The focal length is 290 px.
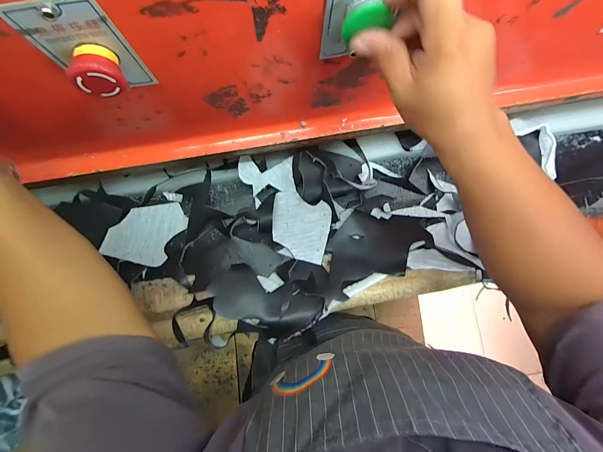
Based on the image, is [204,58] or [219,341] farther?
[219,341]

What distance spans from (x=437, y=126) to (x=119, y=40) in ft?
0.817

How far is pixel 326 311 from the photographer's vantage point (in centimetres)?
40.9

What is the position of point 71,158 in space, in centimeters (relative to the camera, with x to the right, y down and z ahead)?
(-29.7, -8.7, 37.4)

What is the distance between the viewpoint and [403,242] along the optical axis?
0.449 m

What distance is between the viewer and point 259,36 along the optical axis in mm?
236

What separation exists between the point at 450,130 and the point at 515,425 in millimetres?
211

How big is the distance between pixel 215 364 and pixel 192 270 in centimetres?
98.0

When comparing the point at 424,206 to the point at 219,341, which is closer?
the point at 219,341

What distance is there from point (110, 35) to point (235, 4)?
9.5 centimetres

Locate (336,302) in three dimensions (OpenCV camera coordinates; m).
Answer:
(0.049, 0.109, 0.414)

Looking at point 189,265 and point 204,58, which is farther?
point 189,265

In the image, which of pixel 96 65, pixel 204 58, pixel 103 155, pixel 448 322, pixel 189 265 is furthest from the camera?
pixel 448 322

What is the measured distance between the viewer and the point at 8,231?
0.785ft

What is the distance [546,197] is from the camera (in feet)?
0.809

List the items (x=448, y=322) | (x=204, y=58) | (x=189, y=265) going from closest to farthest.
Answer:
(x=204, y=58)
(x=189, y=265)
(x=448, y=322)

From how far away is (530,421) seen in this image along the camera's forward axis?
0.199m

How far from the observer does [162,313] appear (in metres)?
0.439

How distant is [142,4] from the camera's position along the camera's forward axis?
0.192 meters

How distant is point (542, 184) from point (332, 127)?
0.805 feet

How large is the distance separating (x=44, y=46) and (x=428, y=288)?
481 mm

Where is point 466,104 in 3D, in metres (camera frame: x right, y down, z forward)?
(0.117, -0.087, 0.207)

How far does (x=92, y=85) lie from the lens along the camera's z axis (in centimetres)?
22.4
